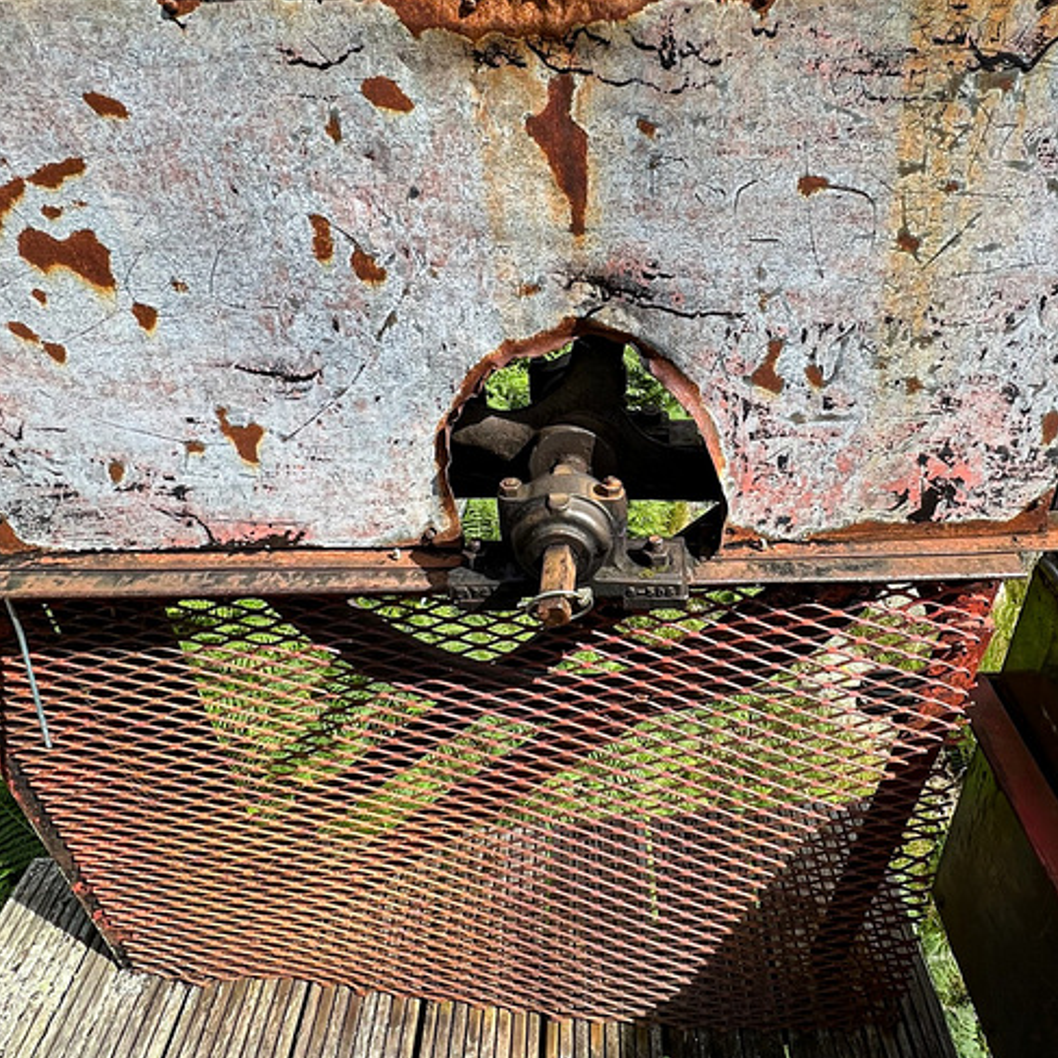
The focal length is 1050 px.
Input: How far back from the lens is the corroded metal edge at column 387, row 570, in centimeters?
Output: Approximately 61.2 centimeters.
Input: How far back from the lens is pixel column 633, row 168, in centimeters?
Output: Approximately 51.3 centimeters.
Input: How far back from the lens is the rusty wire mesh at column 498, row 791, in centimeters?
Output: Approximately 74.1 centimeters.
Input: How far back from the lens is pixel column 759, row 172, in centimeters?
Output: Approximately 51.2 centimeters.
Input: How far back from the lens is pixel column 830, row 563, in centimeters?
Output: Approximately 60.9 centimeters.
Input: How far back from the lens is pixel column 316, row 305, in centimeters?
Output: Approximately 54.4 centimeters.
